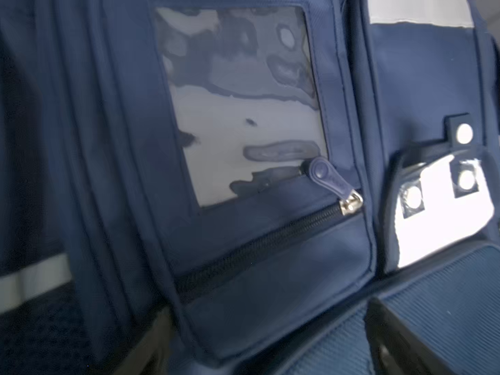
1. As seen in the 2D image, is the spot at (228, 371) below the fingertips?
yes
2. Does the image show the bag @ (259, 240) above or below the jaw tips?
above
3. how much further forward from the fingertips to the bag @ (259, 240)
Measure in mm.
25
